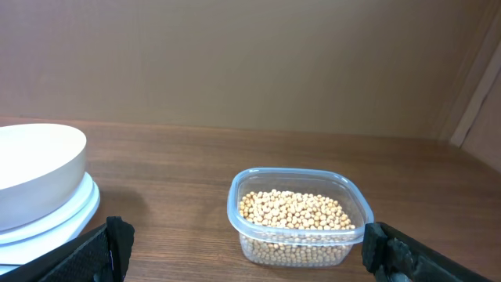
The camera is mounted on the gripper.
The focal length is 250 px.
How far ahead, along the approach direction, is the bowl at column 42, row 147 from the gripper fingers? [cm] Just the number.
24.5
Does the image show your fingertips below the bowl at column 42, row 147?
yes
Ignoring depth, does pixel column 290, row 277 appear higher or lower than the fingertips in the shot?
lower
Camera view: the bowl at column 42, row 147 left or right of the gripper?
left
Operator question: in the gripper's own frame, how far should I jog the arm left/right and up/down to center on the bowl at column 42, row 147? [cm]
left: 29.2, then down: 8.6
